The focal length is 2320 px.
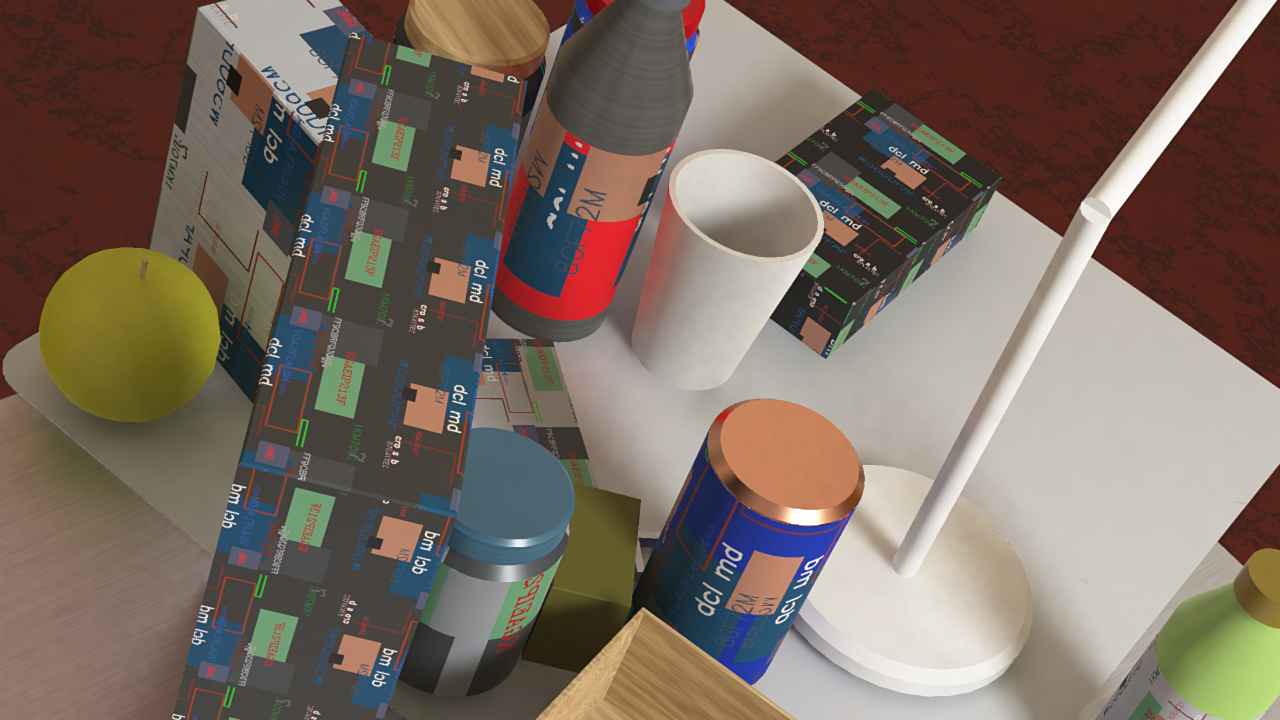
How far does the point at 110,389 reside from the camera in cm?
94.9

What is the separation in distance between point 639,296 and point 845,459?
242 mm

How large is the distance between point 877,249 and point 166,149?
131.4 centimetres

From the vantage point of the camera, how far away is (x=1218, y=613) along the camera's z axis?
3.029ft

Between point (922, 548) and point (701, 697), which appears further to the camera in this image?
point (922, 548)

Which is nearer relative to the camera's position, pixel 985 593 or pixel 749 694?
pixel 749 694

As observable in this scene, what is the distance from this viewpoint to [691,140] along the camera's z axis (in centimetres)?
123.8

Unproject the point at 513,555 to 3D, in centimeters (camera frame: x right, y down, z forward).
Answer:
(-4.8, 7.4, 87.5)

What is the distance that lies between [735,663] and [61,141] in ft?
4.910

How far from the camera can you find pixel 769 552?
2.980 feet

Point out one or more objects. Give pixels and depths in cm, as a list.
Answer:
- cup [712,281]: 104.4 cm
- box [876,215]: 117.6 cm

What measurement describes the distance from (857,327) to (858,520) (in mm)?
143

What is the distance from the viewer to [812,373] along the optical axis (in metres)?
1.138

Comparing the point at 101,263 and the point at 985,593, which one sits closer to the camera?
the point at 101,263

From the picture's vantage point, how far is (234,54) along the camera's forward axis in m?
0.939

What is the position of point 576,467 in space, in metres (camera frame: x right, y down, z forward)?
(-0.028, 0.047, 1.009)

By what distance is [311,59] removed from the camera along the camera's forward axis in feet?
3.102

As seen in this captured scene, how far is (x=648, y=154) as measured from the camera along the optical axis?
102.3 cm
